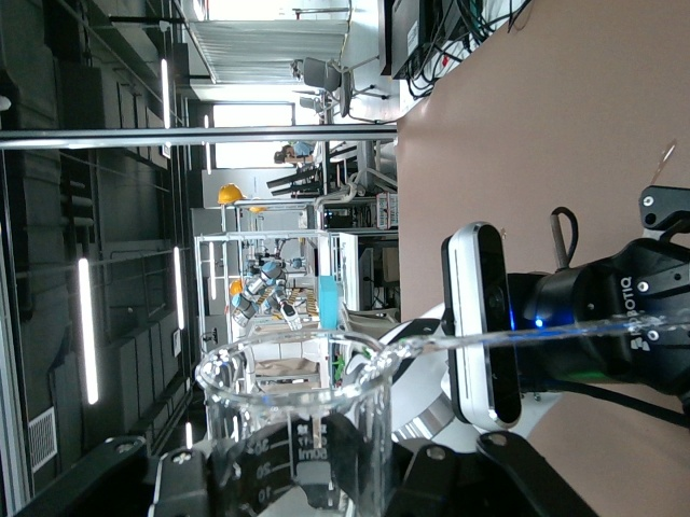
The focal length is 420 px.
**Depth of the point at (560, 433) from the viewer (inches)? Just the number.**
21.3

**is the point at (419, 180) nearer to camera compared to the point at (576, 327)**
no

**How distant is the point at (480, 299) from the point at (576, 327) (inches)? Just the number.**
2.2

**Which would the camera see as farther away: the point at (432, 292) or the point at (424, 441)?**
point at (432, 292)

